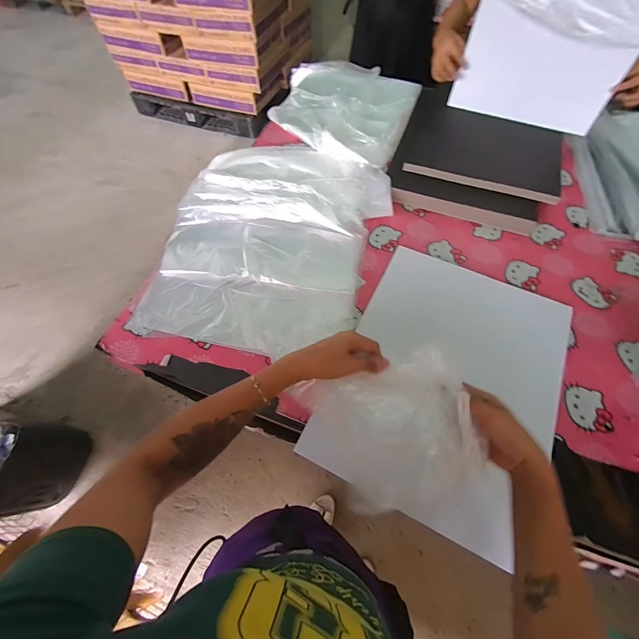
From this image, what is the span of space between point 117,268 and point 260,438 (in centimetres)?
124.0

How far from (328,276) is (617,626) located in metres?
1.660

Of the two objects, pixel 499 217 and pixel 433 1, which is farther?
pixel 433 1

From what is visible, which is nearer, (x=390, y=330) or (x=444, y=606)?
(x=390, y=330)

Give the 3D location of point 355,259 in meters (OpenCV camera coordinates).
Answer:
(0.085, -0.140, 0.748)

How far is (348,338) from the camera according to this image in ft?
1.458

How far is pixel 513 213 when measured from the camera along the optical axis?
0.807 m

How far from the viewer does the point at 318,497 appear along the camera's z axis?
1.306 metres

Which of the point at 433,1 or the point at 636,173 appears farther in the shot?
the point at 433,1

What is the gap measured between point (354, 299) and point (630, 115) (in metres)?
1.151

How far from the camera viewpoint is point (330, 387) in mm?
448

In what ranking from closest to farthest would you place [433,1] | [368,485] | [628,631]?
[368,485] → [628,631] → [433,1]

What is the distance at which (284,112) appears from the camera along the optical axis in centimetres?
108.4

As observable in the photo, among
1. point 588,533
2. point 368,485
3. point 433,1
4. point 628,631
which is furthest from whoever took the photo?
point 433,1

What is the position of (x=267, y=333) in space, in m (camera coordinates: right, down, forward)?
(-0.087, 0.024, 0.532)

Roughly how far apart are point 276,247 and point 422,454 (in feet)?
1.845

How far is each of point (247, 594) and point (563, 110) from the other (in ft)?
4.120

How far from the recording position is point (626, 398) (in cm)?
58.3

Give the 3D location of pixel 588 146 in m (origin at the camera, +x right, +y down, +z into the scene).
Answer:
(0.787, -0.505, 0.938)

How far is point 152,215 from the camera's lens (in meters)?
1.891

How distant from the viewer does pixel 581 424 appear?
565 mm

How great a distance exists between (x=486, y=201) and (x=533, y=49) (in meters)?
0.413

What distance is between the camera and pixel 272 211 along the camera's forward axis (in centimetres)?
81.1
